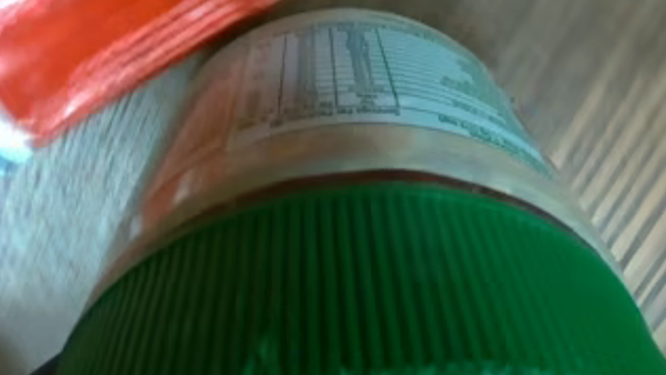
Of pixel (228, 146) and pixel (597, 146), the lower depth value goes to pixel (228, 146).
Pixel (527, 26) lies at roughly 4.9 inches from the camera.
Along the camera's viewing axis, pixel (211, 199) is 2.7 inches out.
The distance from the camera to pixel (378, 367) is 1.9 inches.
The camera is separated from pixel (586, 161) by 5.5 inches.
